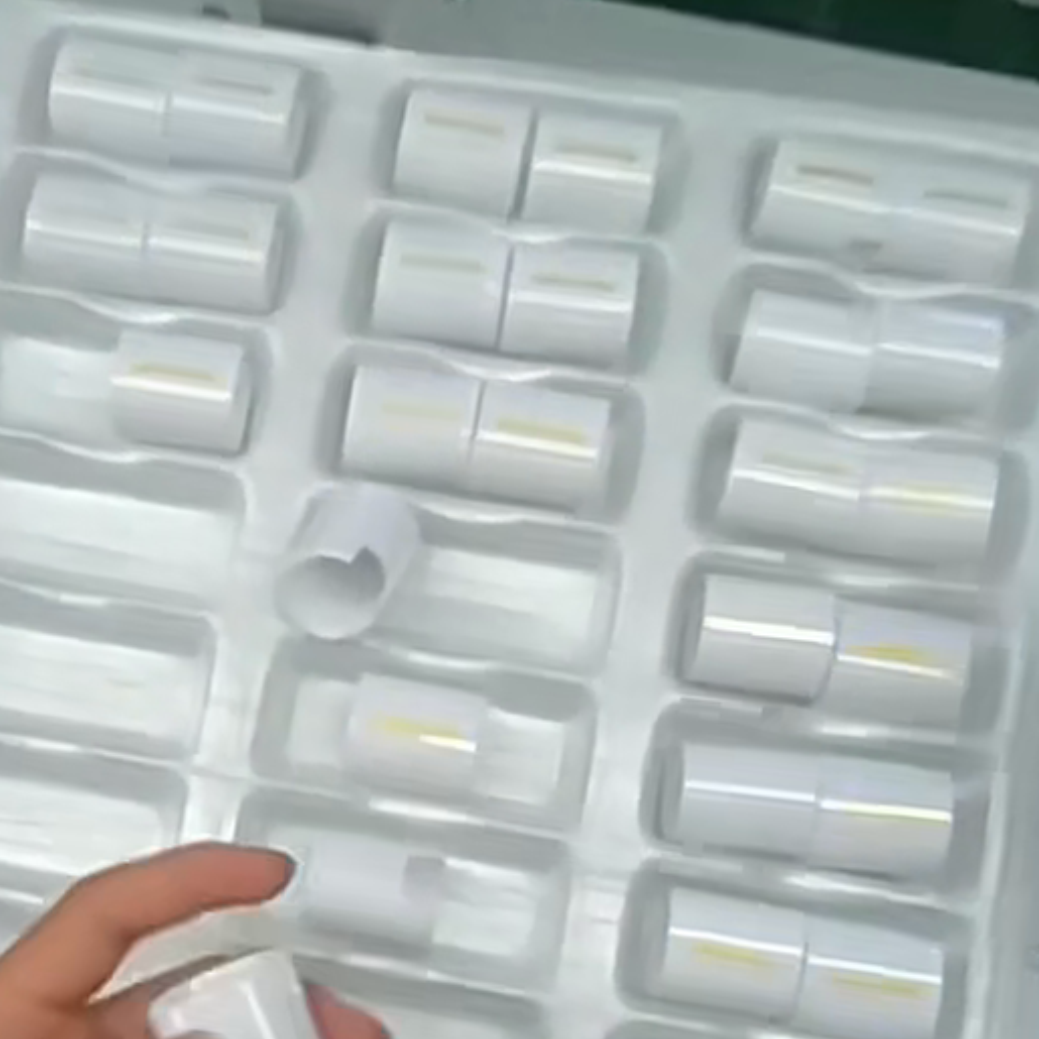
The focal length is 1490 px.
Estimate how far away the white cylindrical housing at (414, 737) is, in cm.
42.0
